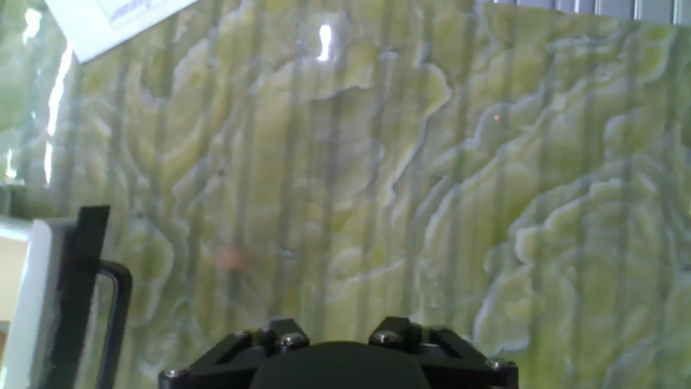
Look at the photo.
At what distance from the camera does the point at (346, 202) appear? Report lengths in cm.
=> 44.7
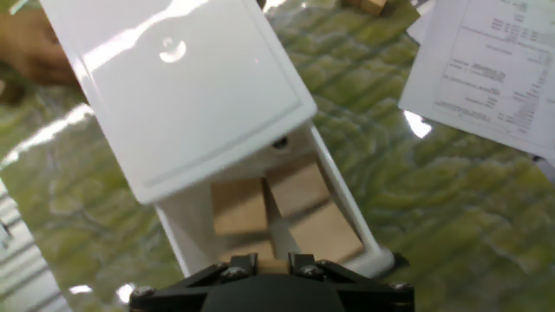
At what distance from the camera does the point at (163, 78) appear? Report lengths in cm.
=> 33.5
